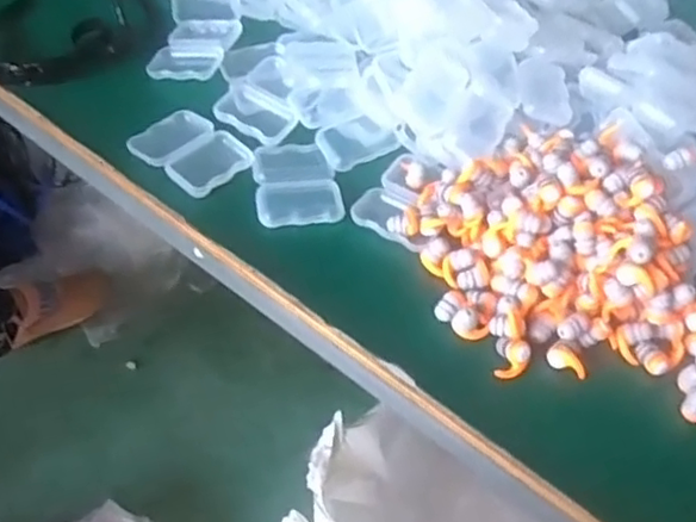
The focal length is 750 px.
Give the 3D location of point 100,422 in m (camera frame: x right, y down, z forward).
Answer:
(-0.385, 0.251, 1.158)

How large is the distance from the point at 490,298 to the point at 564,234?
5.8 cm

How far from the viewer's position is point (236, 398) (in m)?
1.241

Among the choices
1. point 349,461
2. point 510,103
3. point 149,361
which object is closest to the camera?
point 510,103

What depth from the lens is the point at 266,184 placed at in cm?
49.4

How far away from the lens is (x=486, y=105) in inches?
20.41

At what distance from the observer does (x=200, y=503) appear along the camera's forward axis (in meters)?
1.140

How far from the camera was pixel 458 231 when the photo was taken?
476 mm

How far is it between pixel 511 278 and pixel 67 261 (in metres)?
1.168

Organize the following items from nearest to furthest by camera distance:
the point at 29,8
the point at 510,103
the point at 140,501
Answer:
the point at 510,103, the point at 29,8, the point at 140,501

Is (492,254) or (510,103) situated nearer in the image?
(492,254)

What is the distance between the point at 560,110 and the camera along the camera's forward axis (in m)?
0.523

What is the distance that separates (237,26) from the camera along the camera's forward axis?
1.992 feet

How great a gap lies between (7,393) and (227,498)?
1.233 feet

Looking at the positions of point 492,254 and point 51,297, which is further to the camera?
point 51,297

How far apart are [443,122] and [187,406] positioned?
851 mm

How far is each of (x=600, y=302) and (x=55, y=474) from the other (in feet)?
3.023

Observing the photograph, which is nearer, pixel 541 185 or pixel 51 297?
pixel 541 185

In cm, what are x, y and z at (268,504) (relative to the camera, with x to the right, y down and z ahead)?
(-12.2, 37.5, 114.8)

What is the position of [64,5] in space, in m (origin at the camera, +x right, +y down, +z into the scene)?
(-0.239, -0.215, 0.627)

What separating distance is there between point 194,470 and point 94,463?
0.496 ft

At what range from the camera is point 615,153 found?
0.480 meters

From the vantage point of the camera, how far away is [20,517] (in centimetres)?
103.2
